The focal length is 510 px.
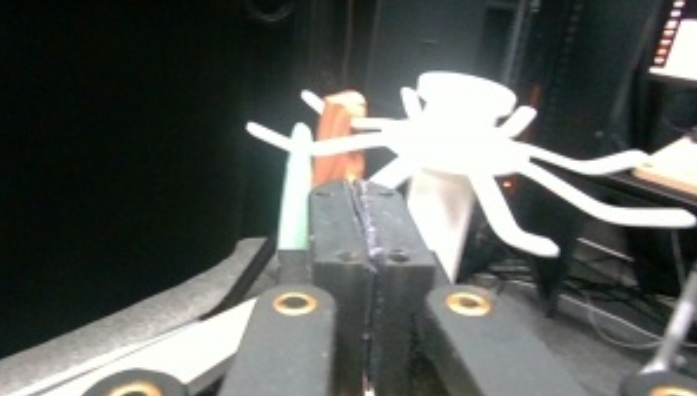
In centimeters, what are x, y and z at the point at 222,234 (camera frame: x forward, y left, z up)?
(162.2, 40.7, -11.8)

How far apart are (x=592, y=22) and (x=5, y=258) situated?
1.778 m

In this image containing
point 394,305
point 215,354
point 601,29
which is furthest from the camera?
point 601,29

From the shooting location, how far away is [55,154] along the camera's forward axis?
1131mm

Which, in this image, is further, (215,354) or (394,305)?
(215,354)

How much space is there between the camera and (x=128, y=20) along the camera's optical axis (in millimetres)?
1145

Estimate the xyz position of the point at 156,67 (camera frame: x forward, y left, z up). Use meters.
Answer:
(1.244, 0.482, 0.328)

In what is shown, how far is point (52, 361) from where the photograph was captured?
1.300 m

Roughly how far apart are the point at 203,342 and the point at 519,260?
1.750m

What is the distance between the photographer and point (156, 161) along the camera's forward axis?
4.411ft

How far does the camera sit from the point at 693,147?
123.7 cm

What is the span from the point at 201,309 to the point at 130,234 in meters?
0.325

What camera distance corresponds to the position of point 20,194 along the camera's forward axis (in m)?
1.104

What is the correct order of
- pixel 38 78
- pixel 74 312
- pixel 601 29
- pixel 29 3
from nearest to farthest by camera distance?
1. pixel 29 3
2. pixel 38 78
3. pixel 74 312
4. pixel 601 29

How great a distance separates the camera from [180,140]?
137.9 cm

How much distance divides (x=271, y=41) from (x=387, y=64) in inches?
14.73

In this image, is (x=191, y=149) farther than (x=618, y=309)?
No

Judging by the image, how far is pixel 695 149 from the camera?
121.2 centimetres

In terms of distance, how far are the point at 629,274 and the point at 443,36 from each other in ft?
4.215

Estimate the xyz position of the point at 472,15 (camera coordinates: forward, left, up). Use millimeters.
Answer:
(1376, -324, 483)

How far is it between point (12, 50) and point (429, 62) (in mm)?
1062

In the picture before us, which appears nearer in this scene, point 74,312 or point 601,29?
point 74,312

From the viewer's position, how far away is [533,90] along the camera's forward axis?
195.1 centimetres
